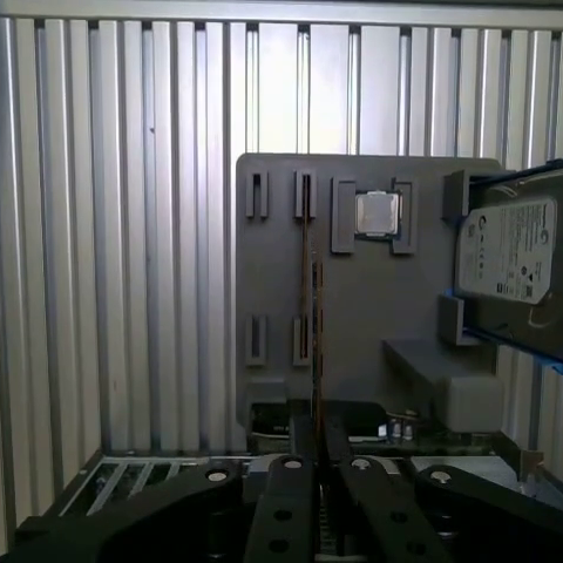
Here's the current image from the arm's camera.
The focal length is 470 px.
How broad is the square processor chip in cm? A rough figure will do.
Answer: 3 cm
Could you work out the distance between the tray at pixel (377,310) and the square processor chip at pixel (377,214) in cm? A rough figure will do.
Answer: 7 cm
